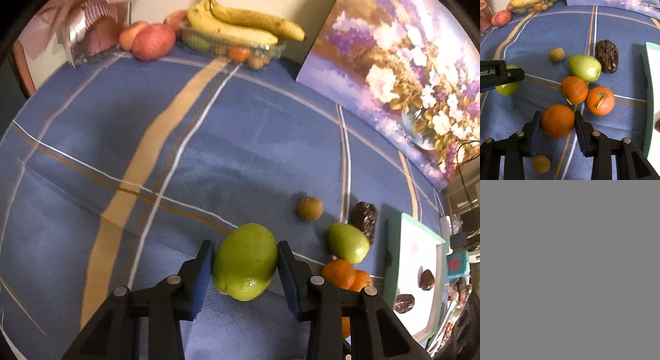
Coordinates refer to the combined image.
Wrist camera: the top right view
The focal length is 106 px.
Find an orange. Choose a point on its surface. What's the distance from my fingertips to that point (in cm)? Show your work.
Where the fingertips would meet: at (557, 115), depth ≈ 12.9 cm
Orange: at (558, 121), depth ≈ 9.7 cm
Ahead = object depth − fingertip depth = 9.7 − 12.9 = -3.2 cm
Right of the fingertips ≈ 0.0 cm
Down from the fingertips ≈ -0.4 cm
Straight-line distance = √(ahead² + right² + down²) = √((-3.2)² + 0.0² + (-0.4)²) = 3.2 cm
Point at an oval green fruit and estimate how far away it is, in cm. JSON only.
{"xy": [508, 87], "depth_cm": 13.6}
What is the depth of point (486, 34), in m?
0.378
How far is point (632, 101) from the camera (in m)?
0.119
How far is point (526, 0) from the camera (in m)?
0.268
